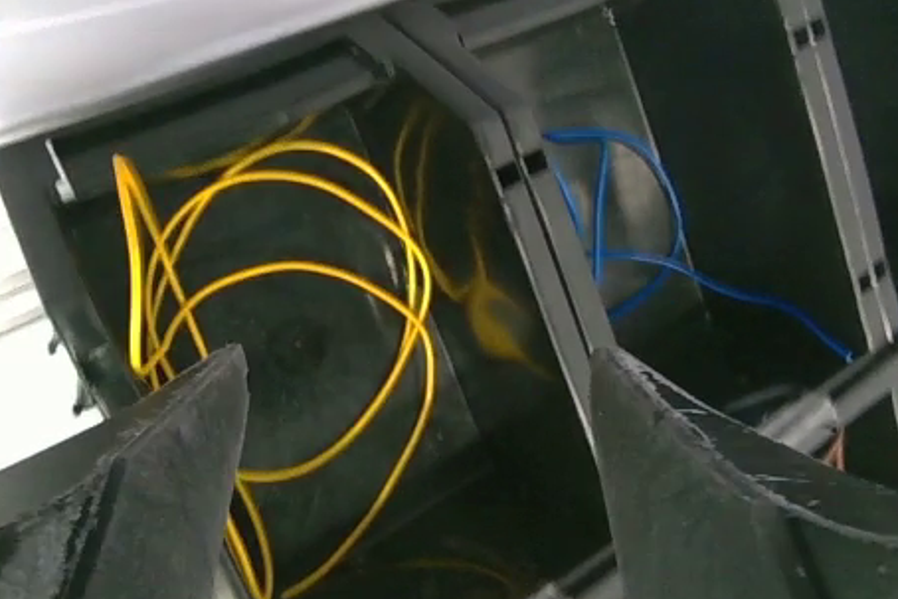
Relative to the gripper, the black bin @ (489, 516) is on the right.
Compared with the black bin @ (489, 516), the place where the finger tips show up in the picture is higher.
